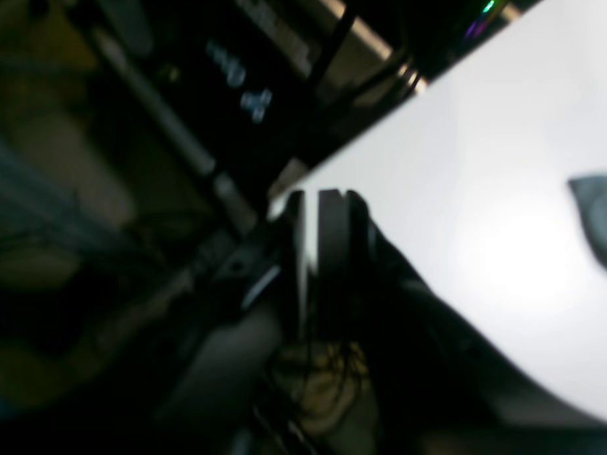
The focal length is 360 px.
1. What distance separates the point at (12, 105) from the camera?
113.1 centimeters.
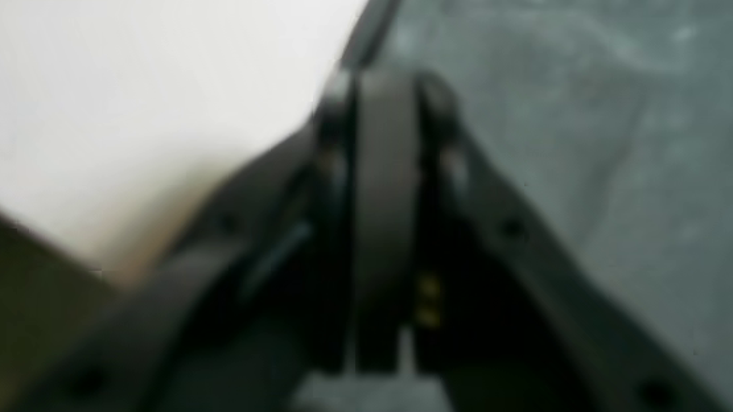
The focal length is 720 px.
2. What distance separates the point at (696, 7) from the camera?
16.4 centimeters.
